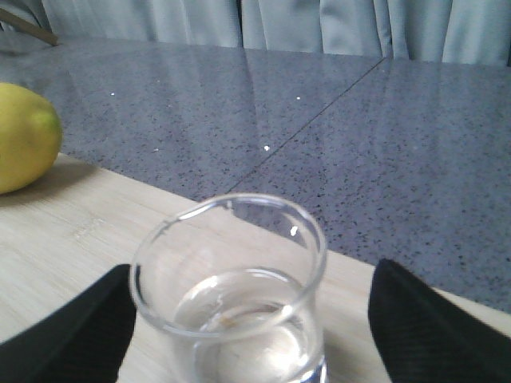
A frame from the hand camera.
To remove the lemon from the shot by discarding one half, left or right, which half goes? Left
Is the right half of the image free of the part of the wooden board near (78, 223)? Yes
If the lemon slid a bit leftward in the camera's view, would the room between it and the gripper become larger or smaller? Larger
